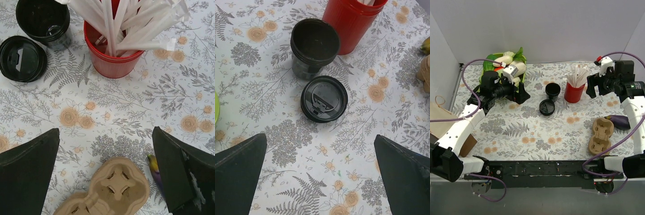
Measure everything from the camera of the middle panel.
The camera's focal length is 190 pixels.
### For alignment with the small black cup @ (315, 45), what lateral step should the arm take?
left by 0.014 m

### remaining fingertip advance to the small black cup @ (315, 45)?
0.262 m

